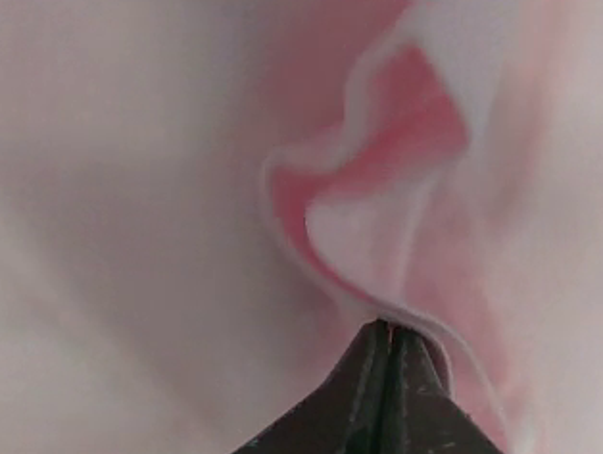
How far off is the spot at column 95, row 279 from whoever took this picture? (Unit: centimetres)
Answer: 14.9 cm from the camera.
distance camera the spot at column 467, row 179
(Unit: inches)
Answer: Its depth is about 6.3 in.
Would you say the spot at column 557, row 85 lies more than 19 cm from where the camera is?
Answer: no
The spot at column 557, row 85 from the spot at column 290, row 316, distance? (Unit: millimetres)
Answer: ~75 mm
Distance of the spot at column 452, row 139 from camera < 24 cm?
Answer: yes
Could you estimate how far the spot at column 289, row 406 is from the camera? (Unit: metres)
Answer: Maybe 0.175 m.
